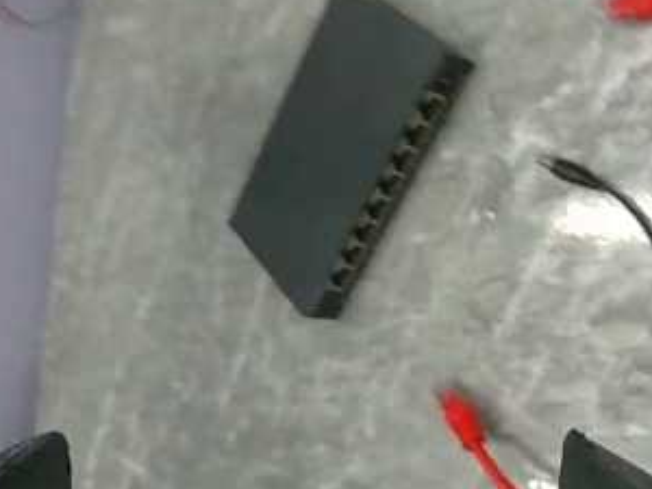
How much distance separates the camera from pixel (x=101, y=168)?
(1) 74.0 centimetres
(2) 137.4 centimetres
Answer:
(1)
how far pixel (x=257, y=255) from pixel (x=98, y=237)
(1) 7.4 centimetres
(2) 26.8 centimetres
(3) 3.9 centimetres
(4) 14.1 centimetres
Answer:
(2)
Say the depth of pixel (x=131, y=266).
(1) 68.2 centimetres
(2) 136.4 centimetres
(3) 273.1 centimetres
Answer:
(1)
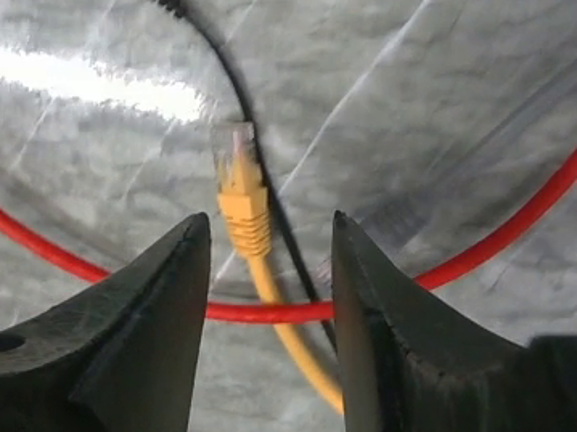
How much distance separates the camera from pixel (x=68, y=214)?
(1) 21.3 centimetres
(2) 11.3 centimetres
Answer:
(1)
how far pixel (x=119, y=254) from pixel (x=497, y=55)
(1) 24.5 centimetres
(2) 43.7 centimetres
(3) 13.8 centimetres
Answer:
(3)
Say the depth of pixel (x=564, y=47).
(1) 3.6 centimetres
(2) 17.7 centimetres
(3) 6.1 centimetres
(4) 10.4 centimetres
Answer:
(2)
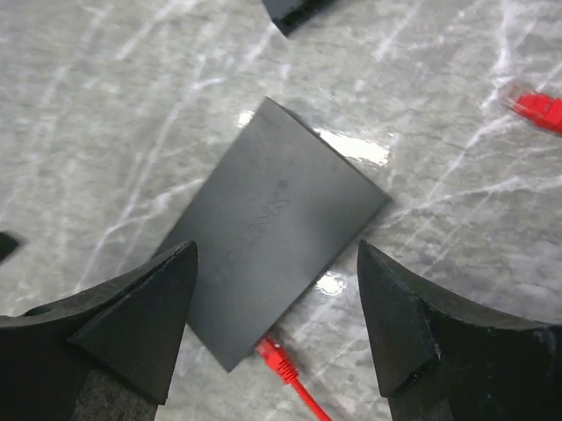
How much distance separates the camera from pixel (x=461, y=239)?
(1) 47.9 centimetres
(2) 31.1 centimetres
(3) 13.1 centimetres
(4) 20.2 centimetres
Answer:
(4)
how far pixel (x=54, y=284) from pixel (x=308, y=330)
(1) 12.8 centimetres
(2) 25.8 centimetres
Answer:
(2)
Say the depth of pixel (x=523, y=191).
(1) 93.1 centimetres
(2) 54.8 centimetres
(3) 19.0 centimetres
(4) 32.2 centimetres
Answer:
(3)
